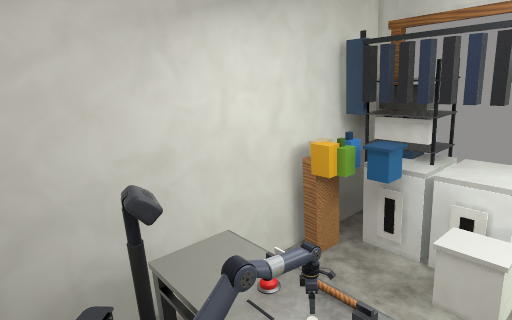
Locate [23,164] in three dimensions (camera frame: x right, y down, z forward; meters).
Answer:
(-1.438, 0.028, 2.080)

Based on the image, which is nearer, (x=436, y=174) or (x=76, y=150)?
(x=76, y=150)

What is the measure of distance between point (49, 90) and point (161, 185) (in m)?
1.020

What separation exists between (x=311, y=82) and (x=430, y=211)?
1779 mm

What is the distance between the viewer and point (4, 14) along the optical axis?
191.3 cm

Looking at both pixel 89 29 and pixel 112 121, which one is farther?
pixel 112 121

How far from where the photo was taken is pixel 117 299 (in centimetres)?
260.3

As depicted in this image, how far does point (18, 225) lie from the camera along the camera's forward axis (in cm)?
211.3

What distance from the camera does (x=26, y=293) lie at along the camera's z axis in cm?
220.0

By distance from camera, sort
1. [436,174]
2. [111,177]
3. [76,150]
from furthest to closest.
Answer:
[436,174], [111,177], [76,150]

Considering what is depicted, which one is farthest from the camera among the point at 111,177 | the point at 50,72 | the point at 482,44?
the point at 482,44

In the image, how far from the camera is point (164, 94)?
259.1 centimetres

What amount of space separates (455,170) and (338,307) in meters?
2.298

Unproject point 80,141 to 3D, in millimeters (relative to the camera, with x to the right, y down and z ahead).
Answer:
(-1182, -125, 2265)

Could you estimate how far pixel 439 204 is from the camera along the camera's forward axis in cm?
307.6

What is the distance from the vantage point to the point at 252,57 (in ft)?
10.074

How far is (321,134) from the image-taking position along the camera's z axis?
12.674 feet

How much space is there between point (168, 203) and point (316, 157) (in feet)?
4.885

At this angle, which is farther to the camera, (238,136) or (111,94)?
(238,136)

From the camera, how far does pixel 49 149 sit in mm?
2157

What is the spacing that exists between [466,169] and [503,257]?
100.9 centimetres

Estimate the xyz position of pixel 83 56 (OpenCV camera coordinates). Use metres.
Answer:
(-1.128, -0.677, 2.199)

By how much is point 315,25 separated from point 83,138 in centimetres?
252.5
